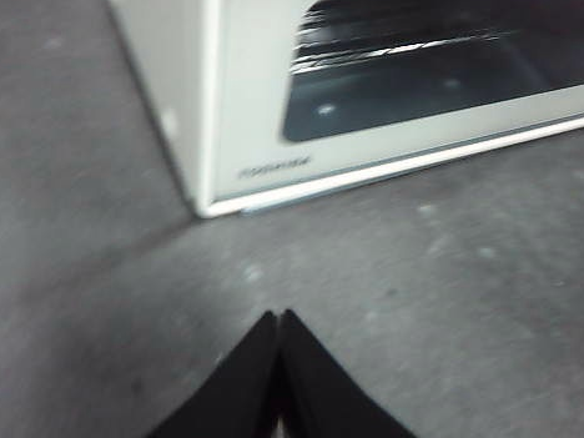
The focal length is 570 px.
Prompt: what's the real distance pixel (66, 214) to pixel (237, 257)
Answer in centimeters.
Response: 10.1 centimeters.

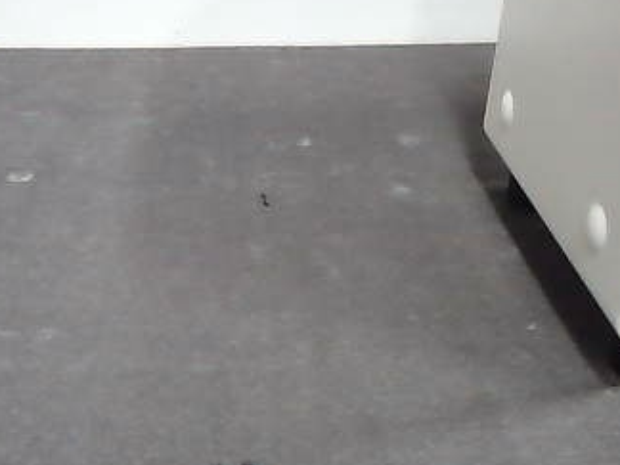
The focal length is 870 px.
Prompt: what's the real distance pixel (142, 437) to pixel (437, 297)
Answer in centimeters.
Response: 15.6 centimeters.

